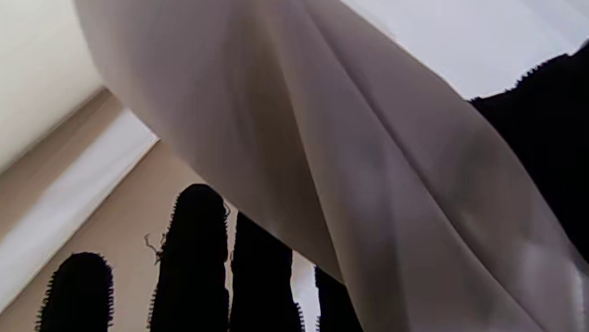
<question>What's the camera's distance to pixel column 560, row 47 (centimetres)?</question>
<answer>53.0 centimetres</answer>
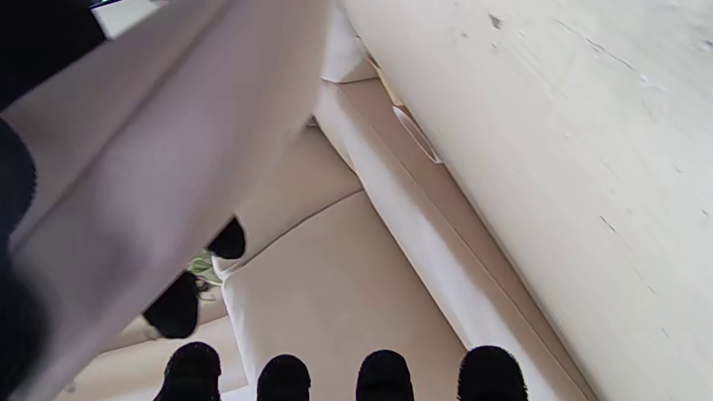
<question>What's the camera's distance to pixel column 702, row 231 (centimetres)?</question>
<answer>25.7 centimetres</answer>
